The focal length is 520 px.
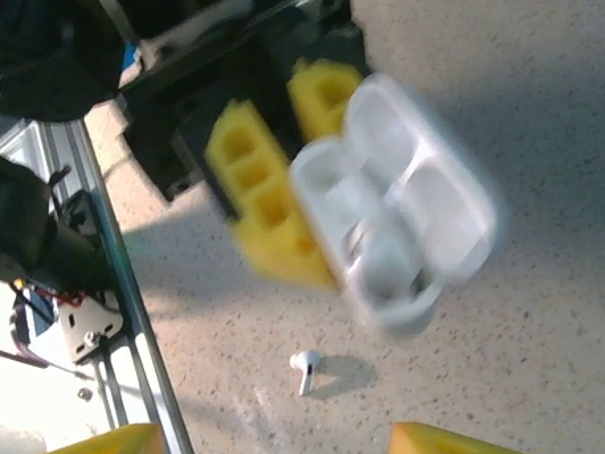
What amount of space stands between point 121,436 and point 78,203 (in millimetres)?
524

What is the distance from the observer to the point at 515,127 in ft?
1.327

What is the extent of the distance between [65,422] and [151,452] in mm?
429

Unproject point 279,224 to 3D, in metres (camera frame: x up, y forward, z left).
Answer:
(0.001, 0.160, 0.007)

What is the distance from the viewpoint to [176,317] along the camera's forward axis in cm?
44.7

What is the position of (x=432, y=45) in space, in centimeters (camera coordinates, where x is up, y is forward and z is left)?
(15.9, 47.4, -11.4)

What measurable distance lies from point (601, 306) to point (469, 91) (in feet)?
0.653

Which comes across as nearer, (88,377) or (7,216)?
(7,216)

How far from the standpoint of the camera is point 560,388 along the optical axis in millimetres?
313

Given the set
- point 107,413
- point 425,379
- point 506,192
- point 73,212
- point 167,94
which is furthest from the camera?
point 73,212

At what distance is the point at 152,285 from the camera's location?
475mm

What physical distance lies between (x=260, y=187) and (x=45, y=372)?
0.425m

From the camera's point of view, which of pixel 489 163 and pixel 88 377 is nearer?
pixel 489 163

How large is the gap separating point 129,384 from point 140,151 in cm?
31.3

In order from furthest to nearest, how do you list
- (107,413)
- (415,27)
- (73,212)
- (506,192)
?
(73,212) → (415,27) → (107,413) → (506,192)

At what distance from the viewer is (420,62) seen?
0.471 meters

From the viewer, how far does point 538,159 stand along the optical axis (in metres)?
0.385

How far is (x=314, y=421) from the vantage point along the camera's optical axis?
35.9 cm

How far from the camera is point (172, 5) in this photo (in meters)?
0.153

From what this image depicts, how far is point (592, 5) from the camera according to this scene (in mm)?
428

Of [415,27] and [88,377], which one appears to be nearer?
[88,377]

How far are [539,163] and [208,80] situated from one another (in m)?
0.288

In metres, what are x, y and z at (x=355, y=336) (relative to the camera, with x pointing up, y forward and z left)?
(-0.080, 0.377, -0.038)
